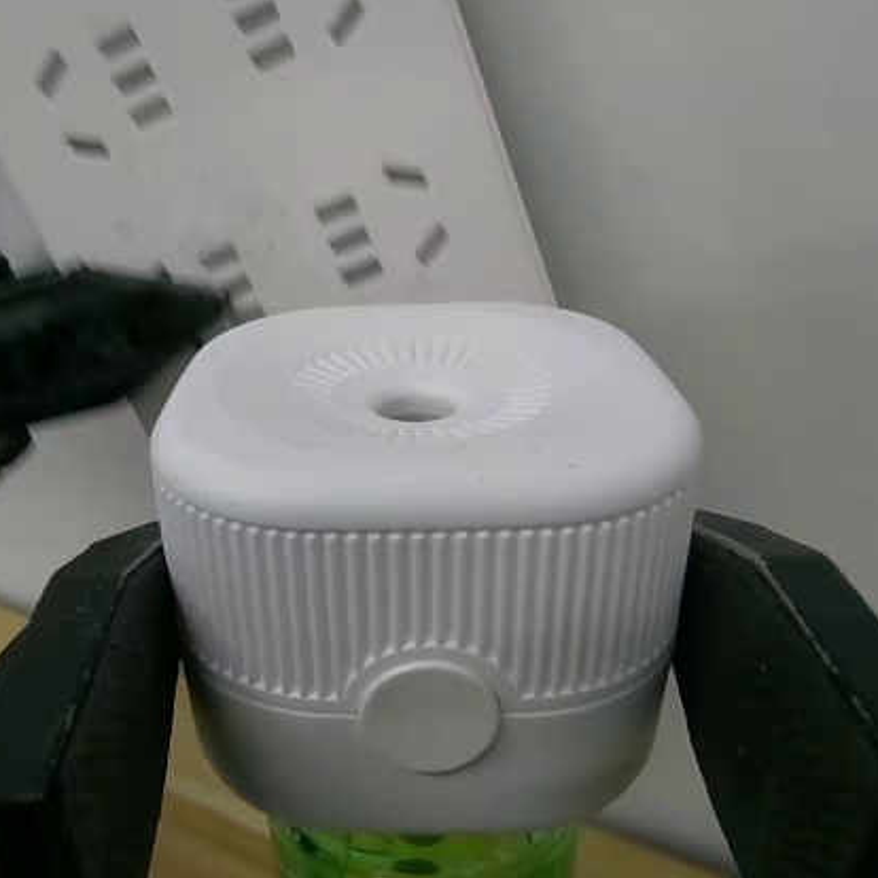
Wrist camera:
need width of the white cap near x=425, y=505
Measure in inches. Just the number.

2.0

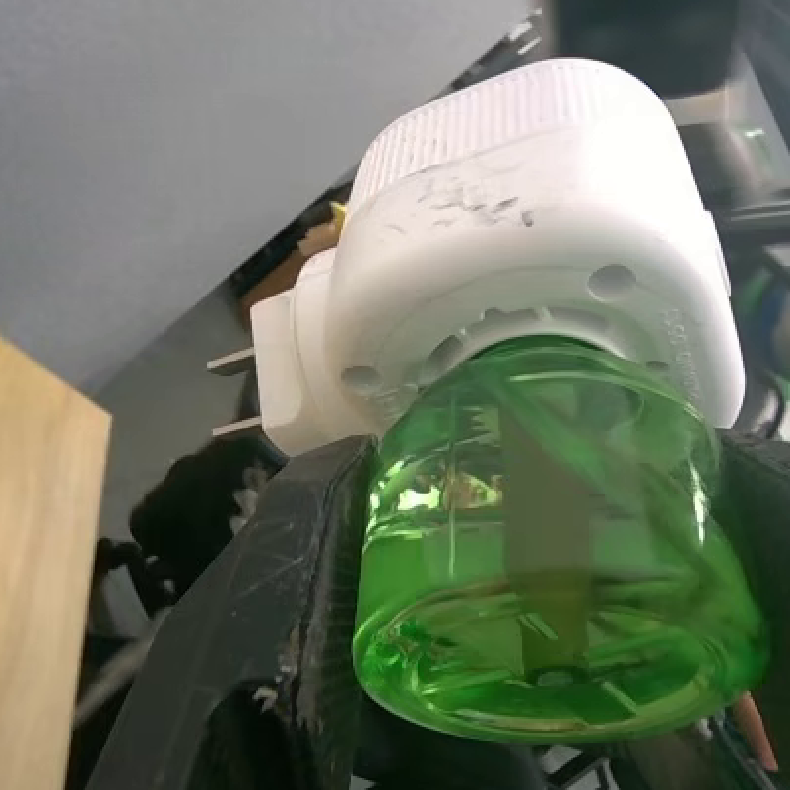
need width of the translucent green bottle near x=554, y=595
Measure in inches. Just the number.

1.4

